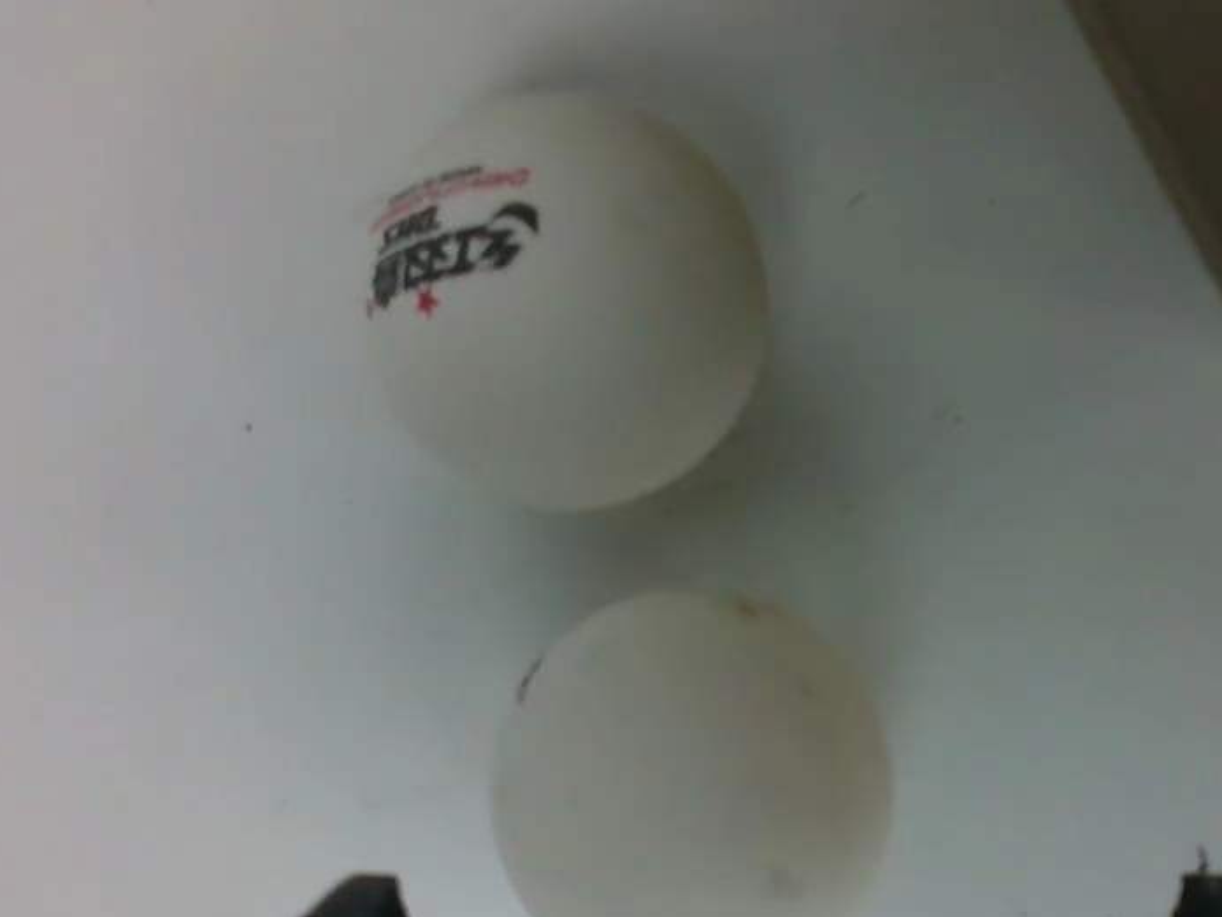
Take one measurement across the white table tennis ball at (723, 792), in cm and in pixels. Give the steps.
True size ≈ 3.8 cm
Endpoints: (494, 792), (891, 792)
Size in pixels = 891 - 494 = 397 px
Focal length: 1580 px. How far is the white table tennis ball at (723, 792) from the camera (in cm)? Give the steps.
Distance = focal length * true size / size in pixels = 1580 * 3.8 / 397 = 15.1 cm
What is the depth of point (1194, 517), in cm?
17.6
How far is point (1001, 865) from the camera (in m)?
0.177
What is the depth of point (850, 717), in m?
0.152
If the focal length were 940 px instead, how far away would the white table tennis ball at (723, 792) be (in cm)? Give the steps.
Distance = focal length * true size / size in pixels = 940 * 3.8 / 397 = 9.0 cm
